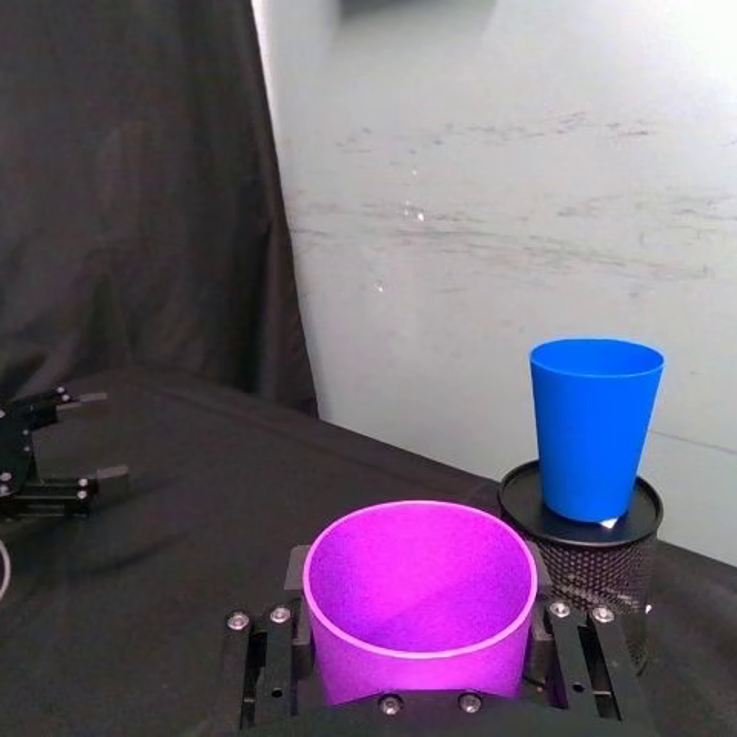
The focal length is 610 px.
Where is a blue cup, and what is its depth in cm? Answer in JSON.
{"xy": [594, 384], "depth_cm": 27.2}
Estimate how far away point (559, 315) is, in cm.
73.7
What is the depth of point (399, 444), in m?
1.017
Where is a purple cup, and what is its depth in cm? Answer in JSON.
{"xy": [418, 587], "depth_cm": 16.9}
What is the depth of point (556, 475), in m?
0.305
